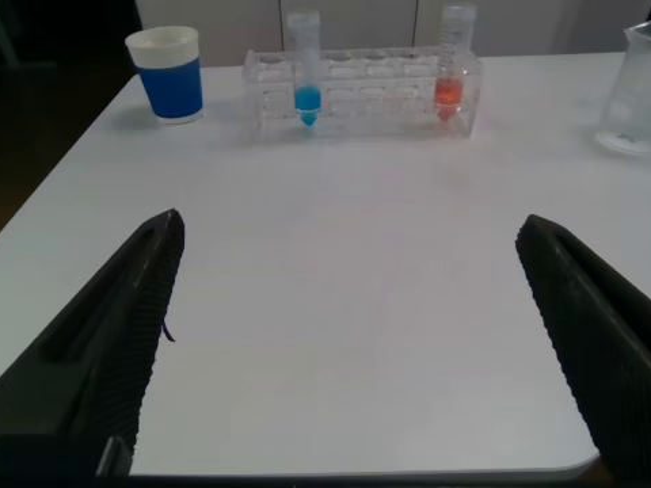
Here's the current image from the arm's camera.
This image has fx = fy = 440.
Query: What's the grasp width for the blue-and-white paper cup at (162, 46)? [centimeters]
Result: ~6.1 centimeters
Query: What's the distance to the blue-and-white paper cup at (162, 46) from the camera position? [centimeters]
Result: ~44.9 centimeters
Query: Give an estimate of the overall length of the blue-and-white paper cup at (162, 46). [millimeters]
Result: ~106 millimeters
